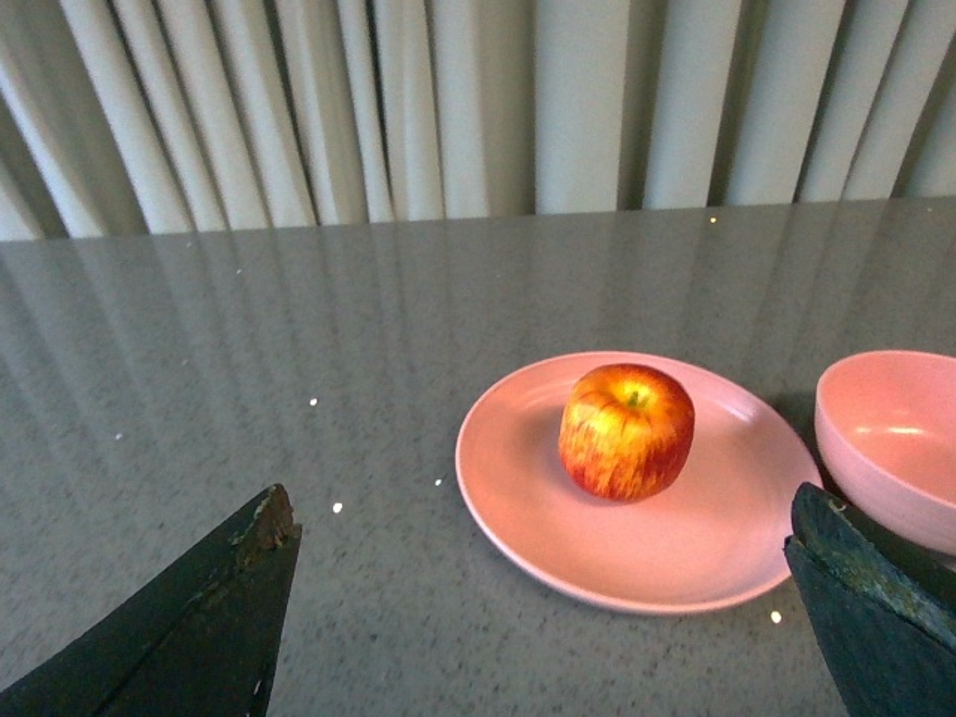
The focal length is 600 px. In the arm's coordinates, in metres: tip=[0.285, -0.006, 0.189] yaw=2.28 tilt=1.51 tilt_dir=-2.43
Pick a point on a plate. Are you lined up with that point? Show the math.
Plate: pixel (672, 554)
Spot straight below the gripper: below the image
Error right in the image ≈ 0.089 m
Error up in the image ≈ 0.125 m
Image right, in the arm's axes = (cos(yaw), sin(yaw)) = (cos(2.28), sin(2.28)) = (-0.651, 0.759)
Image up, in the arm's axes = (-sin(yaw), cos(yaw)) = (-0.759, -0.651)
Move = error right * image right + error up * image up = 0.089 * (-0.651, 0.759) + 0.125 * (-0.759, -0.651) = (-0.153, -0.014) m
New position = tip + move = (0.285, -0.006) + (-0.153, -0.014) = (0.132, -0.020) m
Distance to move = sqrt((-0.153)^2 + (-0.014)^2) = 0.154 m
Lined up (within 0.02 m)? 0.154 >= 0.02, so no
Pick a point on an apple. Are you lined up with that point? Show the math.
Apple: pixel (626, 429)
Spot straight below the gripper: below the image
Error right in the image ≈ 0.062 m
Error up in the image ≈ 0.152 m
Image right, in the arm's axes = (cos(yaw), sin(yaw)) = (cos(2.28), sin(2.28)) = (-0.651, 0.759)
Image up, in the arm's axes = (-sin(yaw), cos(yaw)) = (-0.759, -0.651)
Move = error right * image right + error up * image up = 0.062 * (-0.651, 0.759) + 0.152 * (-0.759, -0.651) = (-0.156, -0.052) m
New position = tip + move = (0.285, -0.006) + (-0.156, -0.052) = (0.129, -0.058) m
Distance to move = sqrt((-0.156)^2 + (-0.052)^2) = 0.164 m
Lined up (within 0.02 m)? 0.164 >= 0.02, so no
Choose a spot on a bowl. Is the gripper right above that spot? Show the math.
Bowl: pixel (894, 441)
Spot straight below the gripper: below the image
Error right in the image ≈ 0.243 m
Error up in the image ≈ 0.201 m
Image right, in the arm's axes = (cos(yaw), sin(yaw)) = (cos(2.28), sin(2.28)) = (-0.651, 0.759)
Image up, in the arm's axes = (-sin(yaw), cos(yaw)) = (-0.759, -0.651)
Move = error right * image right + error up * image up = 0.243 * (-0.651, 0.759) + 0.201 * (-0.759, -0.651) = (-0.311, 0.054) m
New position = tip + move = (0.285, -0.006) + (-0.311, 0.054) = (-0.026, 0.048) m
Distance to move = sqrt((-0.311)^2 + 0.054^2) = 0.316 m
Lined up (within 0.02 m)? 0.316 >= 0.02, so no
